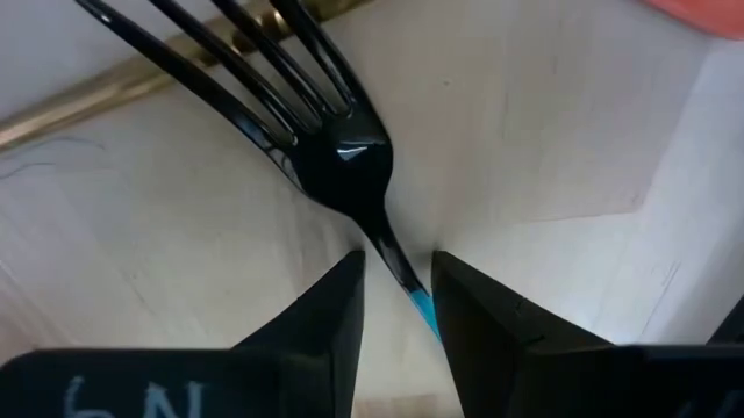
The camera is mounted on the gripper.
How far should you strafe to line up with the teal-handled fork at (338,148) in metres? Just the number. Count right as positive.
Answer:
-0.017
The gold handle at (116,86) relative to the end effector axis, up/down, as seen from the wrist camera in metres? Just the number. Positive means down.
Answer:
-0.052
Relative to my fingertips, how far to the side is the gold handle at (116,86) in metres? Just the number. Count right as positive.
Answer:
-0.059
camera view, up or down, to get the fingers pointed at the teal-handled fork at (338,148)
Answer:
up
